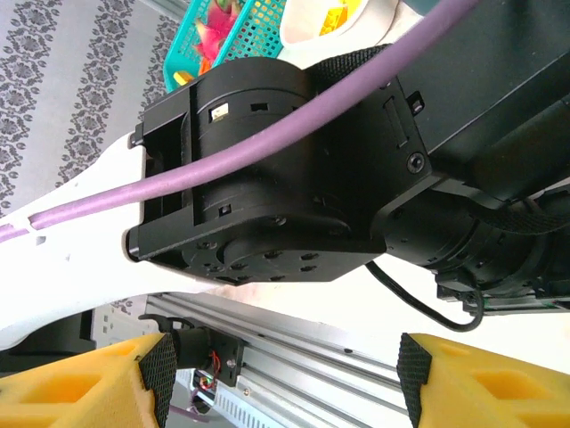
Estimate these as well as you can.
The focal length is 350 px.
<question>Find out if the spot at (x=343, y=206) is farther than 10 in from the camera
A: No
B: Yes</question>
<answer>A</answer>
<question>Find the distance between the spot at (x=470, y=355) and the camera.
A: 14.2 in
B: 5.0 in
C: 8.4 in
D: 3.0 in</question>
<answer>D</answer>
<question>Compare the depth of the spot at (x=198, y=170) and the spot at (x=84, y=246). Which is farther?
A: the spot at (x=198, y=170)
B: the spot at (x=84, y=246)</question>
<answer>B</answer>
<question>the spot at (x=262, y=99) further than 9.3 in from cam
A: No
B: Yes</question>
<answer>A</answer>
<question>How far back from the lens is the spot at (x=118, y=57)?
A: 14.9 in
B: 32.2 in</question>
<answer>B</answer>
